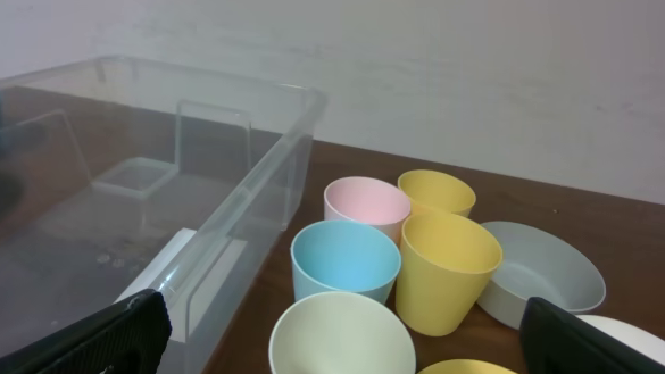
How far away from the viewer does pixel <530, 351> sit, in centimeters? 8.9
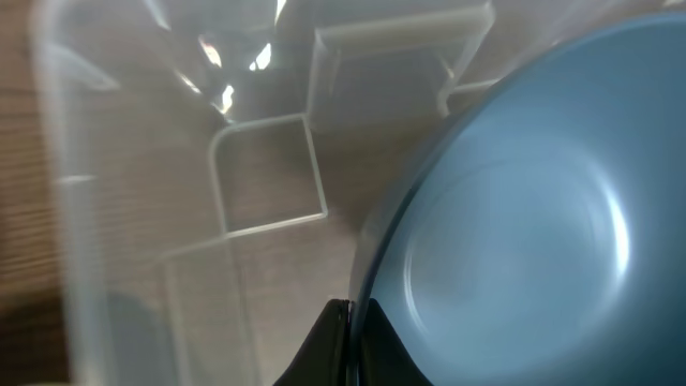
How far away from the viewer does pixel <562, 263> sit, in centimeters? 14.9
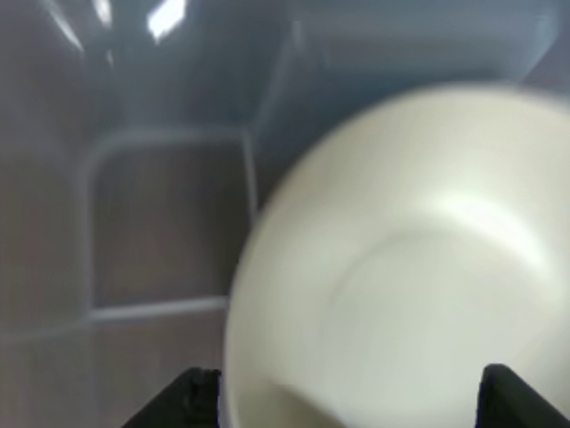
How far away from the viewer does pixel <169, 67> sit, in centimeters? 20.7
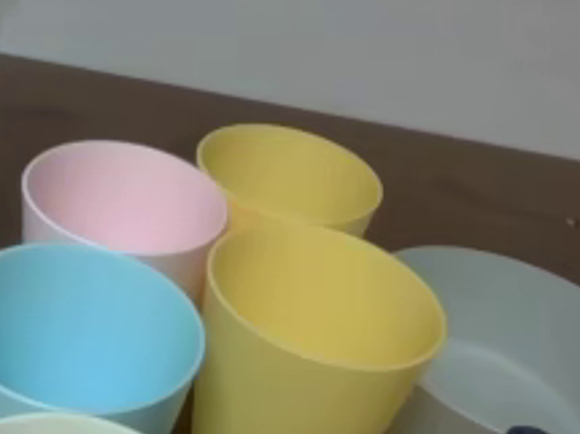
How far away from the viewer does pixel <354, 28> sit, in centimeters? 60.1
